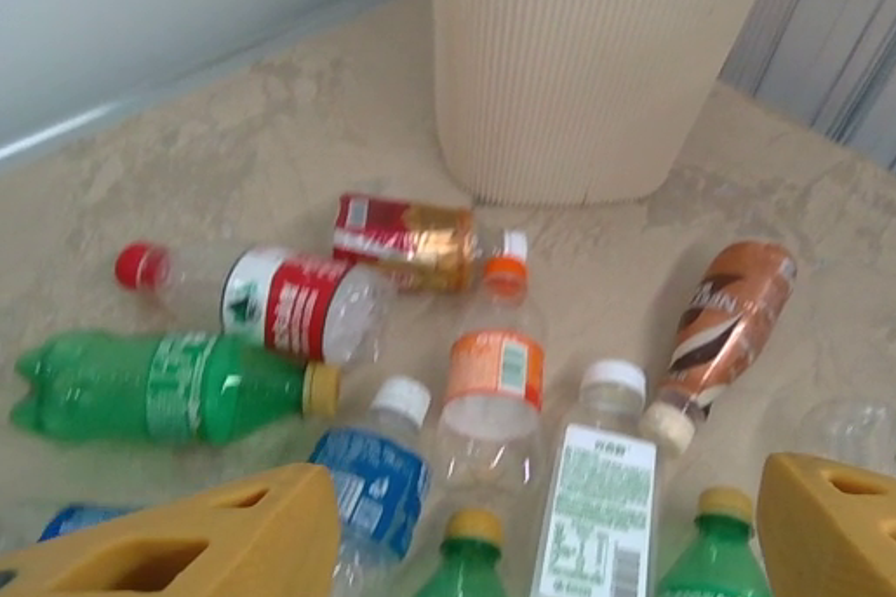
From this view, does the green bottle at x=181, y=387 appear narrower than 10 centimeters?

yes

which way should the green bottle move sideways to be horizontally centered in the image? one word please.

right

